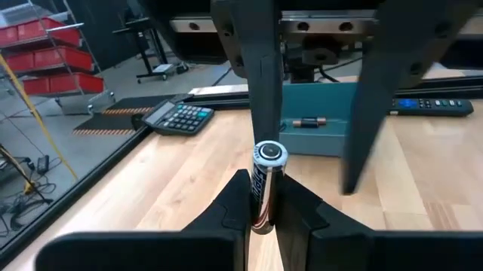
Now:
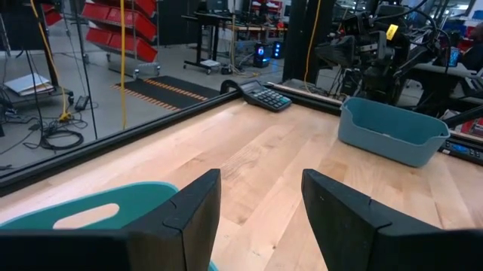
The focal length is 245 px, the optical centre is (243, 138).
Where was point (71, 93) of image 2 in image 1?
[27, 159]
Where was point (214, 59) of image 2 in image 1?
[165, 61]
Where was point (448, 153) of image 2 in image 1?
[397, 113]
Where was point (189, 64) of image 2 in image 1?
[142, 77]
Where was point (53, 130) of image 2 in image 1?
[22, 207]
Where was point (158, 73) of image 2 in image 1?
[114, 99]
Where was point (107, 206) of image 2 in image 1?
out of view
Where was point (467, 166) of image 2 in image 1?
[420, 126]
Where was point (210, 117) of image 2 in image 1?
[111, 179]
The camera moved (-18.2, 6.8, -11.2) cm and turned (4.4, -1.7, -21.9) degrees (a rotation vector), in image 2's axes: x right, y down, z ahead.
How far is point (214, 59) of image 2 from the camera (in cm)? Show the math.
Match in image 1: (165, 61)
Lens distortion: small
Corrected for the turn = (165, 61) rotated by (-4.4, 1.7, 21.9) degrees = (204, 60)
Shift in x = 204 − 214 = -10 px
Pixels from centre = 204 − 243 = -39 px
Depth = (focal length × move right − pixels from centre × move ahead) / shift = (245 × (-18.2) − (-39) × (-11.2)) / (-10) = (-4459 − 436.8) / (-10) = -4895.8 / (-10) = 489.6 cm
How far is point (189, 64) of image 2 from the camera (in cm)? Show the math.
Match in image 1: (142, 77)
Lens distortion: small
Corrected for the turn = (142, 77) rotated by (-4.4, 1.7, 21.9) degrees = (178, 66)
Shift in x = 178 − 189 = -11 px
Pixels from centre = 178 − 243 = -65 px
Depth = (focal length × move right − pixels from centre × move ahead) / shift = (245 × (-18.2) − (-65) × (-11.2)) / (-11) = (-4459 − 728) / (-11) = -5187 / (-11) = 471.5 cm
